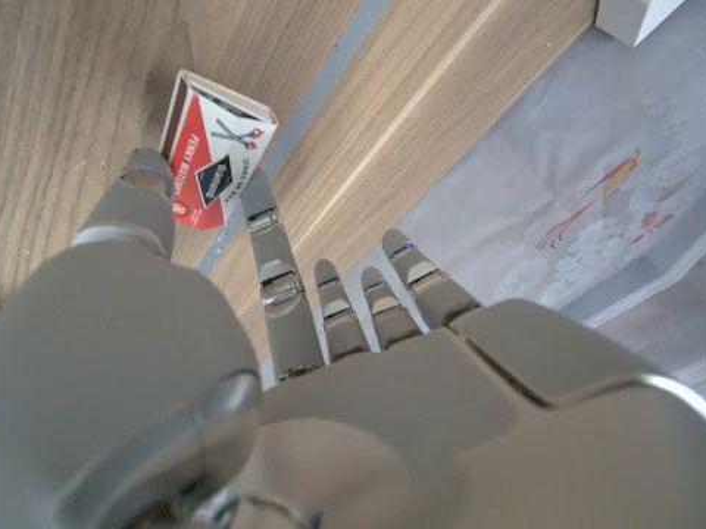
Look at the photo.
Q: Find the distance between the spot at x=461, y=49 and the camera. In centimeters, please. Roughly is fine. Answer in JSON.
A: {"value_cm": 27}
Q: Is the camera closer to the spot at x=531, y=240 than to the spot at x=296, y=171? Answer in JSON.
A: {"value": false}
Q: How far does the camera sit from the spot at x=619, y=276 (centimeters)? Roughly is fine. Answer in JSON.
A: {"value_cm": 36}
Q: Please report the distance between the lens and the spot at x=262, y=316. In centimeters, please. Roughly is fine. Answer in JSON.
A: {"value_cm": 43}
Q: Please compute the straight-line distance between the spot at x=455, y=52 and the spot at x=262, y=316. In centimeters, please. Roughly is fine. Answer in JSON.
A: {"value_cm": 33}
Q: Check whether the spot at x=606, y=174 lies at a greater depth than the spot at x=455, y=52. Answer in JSON.
A: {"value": true}
Q: The spot at x=619, y=276 from the spot at x=606, y=174, distance (centimeters)? Roughly is fine. Answer in JSON.
A: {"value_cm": 10}
